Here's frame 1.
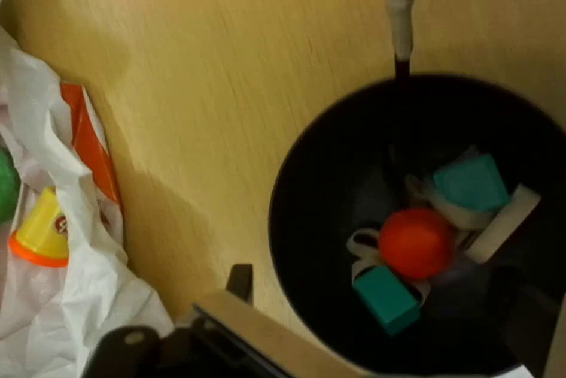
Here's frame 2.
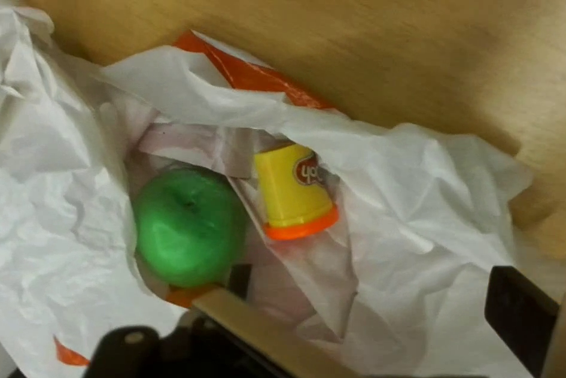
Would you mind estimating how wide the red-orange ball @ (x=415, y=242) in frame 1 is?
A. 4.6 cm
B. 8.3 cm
A
